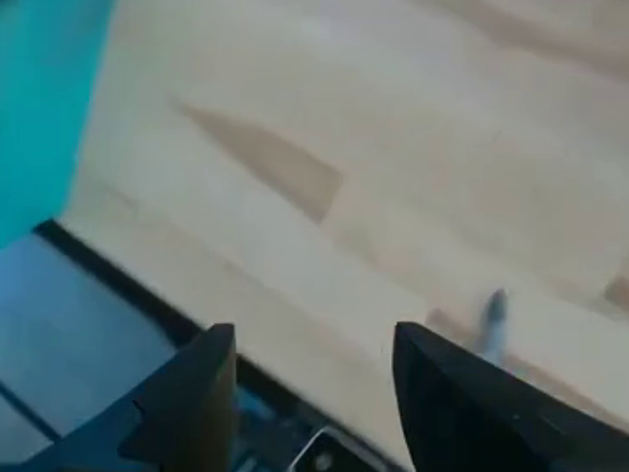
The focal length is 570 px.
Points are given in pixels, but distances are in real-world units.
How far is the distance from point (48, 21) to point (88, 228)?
140mm

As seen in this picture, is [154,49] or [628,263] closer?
[628,263]

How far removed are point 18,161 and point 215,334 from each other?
28.4cm

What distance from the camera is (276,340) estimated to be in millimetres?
329

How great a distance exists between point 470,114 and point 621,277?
0.09 m

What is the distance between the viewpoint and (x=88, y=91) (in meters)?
0.34

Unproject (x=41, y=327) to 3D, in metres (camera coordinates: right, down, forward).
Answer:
(-0.904, 0.302, 1.789)

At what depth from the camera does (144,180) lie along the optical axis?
344mm

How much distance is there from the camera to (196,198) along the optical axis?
12.96 inches

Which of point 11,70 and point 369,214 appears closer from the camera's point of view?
point 369,214

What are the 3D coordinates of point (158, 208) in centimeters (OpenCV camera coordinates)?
(-9.7, -1.7, 34.5)

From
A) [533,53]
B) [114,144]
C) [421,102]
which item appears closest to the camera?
[533,53]

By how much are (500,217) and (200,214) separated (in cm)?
16.6

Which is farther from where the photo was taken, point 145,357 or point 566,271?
point 145,357

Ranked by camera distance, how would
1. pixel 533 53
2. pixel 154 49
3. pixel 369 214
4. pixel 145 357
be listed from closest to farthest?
pixel 533 53 → pixel 369 214 → pixel 154 49 → pixel 145 357

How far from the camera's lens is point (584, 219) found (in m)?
0.24

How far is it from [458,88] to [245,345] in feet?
0.62

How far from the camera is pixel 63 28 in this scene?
0.30m

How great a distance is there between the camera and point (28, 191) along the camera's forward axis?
34.5 centimetres

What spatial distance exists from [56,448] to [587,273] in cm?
23.6

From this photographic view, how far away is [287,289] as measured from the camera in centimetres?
31.7

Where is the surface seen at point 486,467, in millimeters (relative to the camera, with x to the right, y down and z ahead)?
(21, 29, 72)

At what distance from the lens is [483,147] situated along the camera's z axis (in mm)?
254
